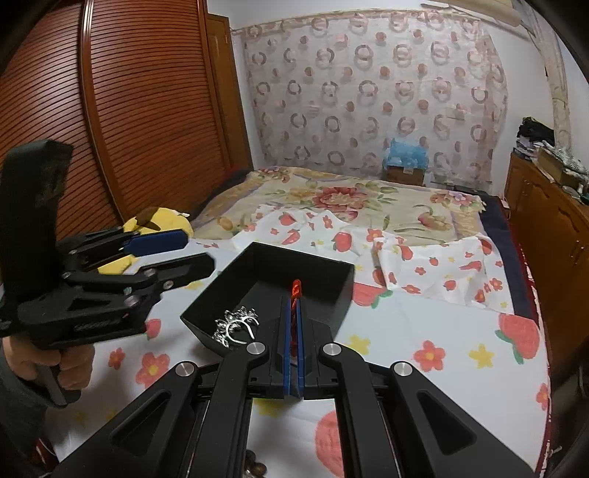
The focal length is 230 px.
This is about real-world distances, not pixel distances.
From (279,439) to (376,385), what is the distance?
14.4cm

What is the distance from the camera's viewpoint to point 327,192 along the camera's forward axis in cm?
115.9

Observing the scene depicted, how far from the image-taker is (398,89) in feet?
4.36

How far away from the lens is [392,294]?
249 millimetres

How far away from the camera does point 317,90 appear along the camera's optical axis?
1.60 meters

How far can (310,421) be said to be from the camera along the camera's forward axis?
0.15 meters

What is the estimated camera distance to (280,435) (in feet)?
0.47

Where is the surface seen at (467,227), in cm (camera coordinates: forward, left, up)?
(76.9, -75.2, 9.0)

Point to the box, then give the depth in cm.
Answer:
[331,279], 23.5 cm

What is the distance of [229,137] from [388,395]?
1409mm

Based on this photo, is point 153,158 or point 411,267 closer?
point 411,267

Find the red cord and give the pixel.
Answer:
(295, 289)

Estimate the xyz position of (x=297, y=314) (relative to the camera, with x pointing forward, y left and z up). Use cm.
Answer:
(10.6, -0.2, -3.2)

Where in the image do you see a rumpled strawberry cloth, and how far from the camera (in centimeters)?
(434, 265), 59.9 centimeters

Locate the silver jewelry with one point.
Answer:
[236,325]

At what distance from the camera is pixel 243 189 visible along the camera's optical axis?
116.8 cm

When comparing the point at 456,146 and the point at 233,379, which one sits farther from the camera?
the point at 456,146

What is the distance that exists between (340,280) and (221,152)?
4.028 feet

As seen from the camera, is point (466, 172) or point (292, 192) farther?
point (466, 172)

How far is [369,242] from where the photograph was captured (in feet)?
2.40

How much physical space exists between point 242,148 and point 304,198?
127.0 centimetres
